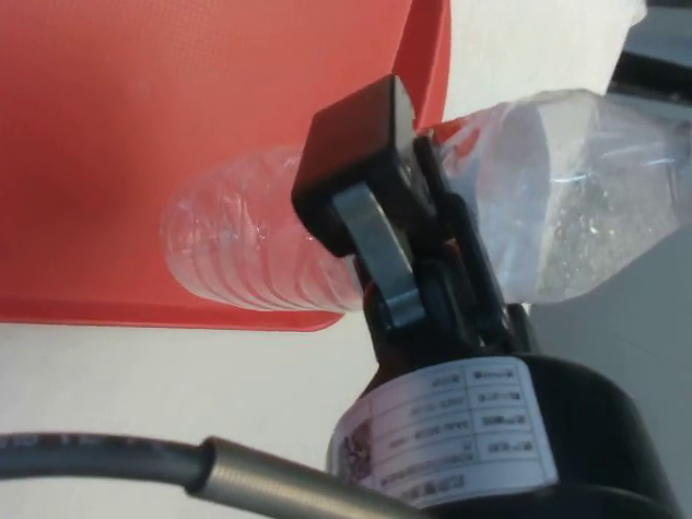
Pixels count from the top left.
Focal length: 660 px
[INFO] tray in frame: True.
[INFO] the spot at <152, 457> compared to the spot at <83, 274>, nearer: The spot at <152, 457>.
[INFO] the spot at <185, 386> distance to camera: 0.436 m.
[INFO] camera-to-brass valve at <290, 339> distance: Not in this picture.
